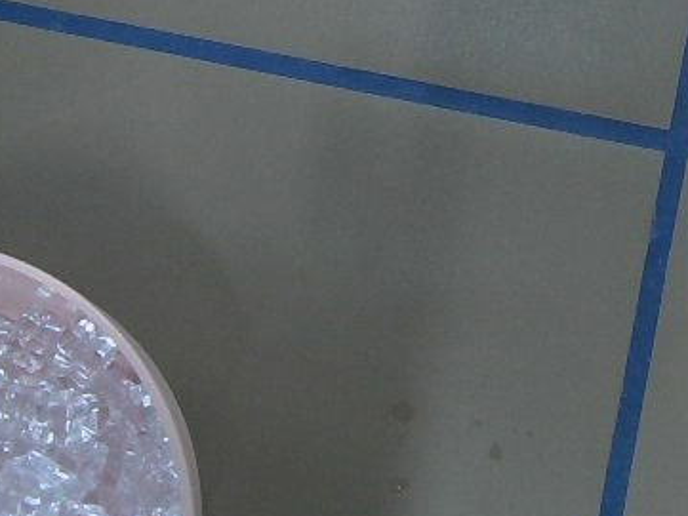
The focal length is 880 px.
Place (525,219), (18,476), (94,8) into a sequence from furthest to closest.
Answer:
(94,8), (525,219), (18,476)

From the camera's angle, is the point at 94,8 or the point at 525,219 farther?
the point at 94,8

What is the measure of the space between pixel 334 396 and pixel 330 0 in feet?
0.595

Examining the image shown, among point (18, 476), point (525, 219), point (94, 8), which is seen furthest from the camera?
point (94, 8)

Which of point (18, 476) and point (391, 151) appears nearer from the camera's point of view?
point (18, 476)

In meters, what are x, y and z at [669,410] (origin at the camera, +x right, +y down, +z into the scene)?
(0.141, 0.066, 0.376)

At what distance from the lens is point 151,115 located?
411 mm

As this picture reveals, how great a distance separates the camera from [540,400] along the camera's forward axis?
0.382 metres

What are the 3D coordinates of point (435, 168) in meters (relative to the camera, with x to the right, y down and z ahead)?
(0.041, -0.041, 0.395)

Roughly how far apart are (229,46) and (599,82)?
6.73 inches

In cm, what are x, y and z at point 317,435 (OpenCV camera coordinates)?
(-1.1, 7.7, 39.1)

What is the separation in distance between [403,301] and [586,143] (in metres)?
0.109

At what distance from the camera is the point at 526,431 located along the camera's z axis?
0.382 m

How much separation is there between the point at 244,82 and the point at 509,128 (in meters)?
0.124

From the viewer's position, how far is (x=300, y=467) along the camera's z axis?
15.39 inches

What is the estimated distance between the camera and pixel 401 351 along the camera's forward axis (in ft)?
1.280

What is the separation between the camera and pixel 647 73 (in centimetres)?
38.8

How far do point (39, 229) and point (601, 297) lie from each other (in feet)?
0.835

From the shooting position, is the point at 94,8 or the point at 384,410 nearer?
the point at 384,410

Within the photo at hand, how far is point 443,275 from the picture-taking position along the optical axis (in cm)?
39.1

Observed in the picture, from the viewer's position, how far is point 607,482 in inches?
14.82

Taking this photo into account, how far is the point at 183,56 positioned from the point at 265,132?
53 millimetres

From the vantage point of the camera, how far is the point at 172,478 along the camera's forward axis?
0.355m
